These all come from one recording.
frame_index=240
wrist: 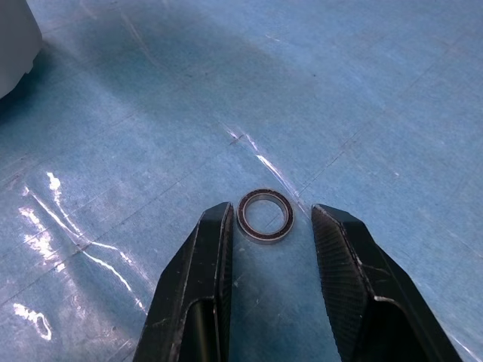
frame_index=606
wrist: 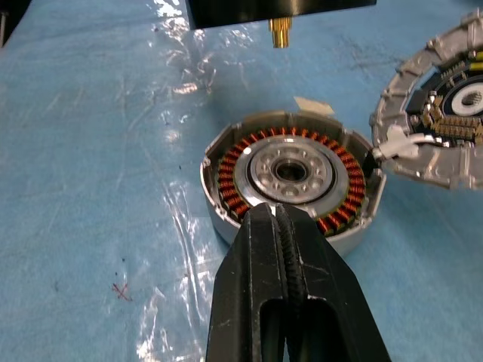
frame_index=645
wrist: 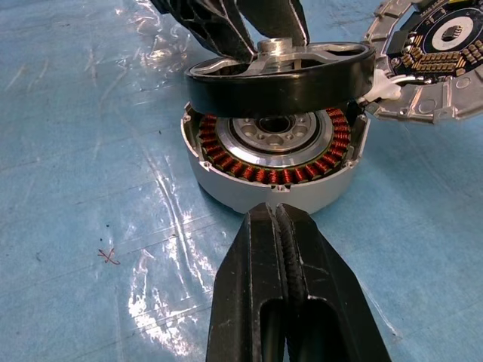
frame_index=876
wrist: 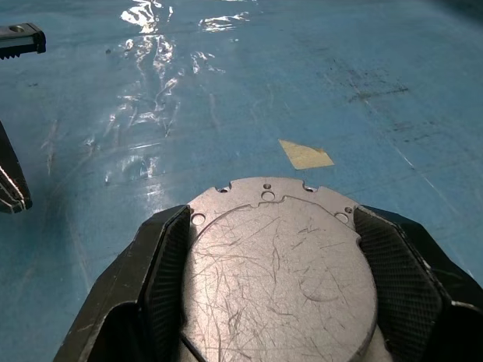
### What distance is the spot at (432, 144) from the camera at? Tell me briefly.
20.0 cm from the camera.

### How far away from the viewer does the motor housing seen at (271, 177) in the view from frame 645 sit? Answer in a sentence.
It's roughly 13.3 cm from the lens.

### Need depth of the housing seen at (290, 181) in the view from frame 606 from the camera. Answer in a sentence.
The depth is 15.6 cm.

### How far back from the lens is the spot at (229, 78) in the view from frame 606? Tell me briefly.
Somewhere near 27.3 cm.

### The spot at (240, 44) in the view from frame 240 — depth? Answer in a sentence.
I'd say 16.6 cm.

